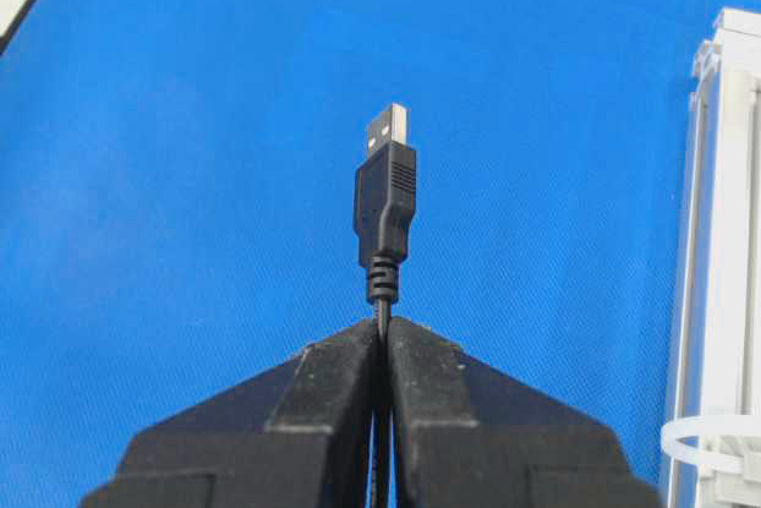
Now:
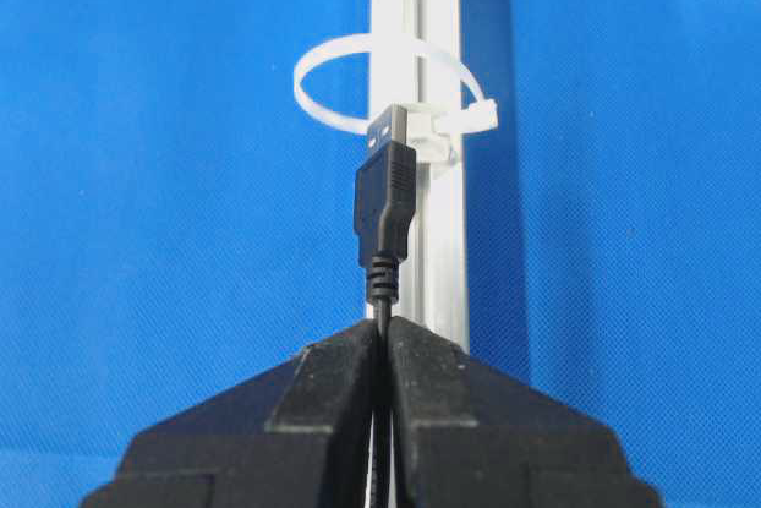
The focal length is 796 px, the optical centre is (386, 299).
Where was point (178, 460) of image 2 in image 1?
on the gripper
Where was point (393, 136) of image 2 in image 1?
moved
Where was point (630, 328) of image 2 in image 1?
out of view
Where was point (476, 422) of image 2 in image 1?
on the gripper
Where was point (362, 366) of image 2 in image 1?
on the gripper
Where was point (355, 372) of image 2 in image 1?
on the gripper
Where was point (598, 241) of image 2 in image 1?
out of view
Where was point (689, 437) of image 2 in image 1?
out of view
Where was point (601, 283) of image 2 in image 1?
out of view
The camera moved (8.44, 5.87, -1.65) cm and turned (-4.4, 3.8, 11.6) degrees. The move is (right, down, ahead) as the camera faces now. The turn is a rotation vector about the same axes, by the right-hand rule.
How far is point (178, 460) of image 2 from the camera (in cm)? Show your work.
In image 1: it moves with the camera, so can't triangulate
Depth by eye ≈ 8.7 cm
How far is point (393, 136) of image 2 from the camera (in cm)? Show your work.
In image 1: it moved, so can't triangulate
Depth by eye ≈ 15.5 cm
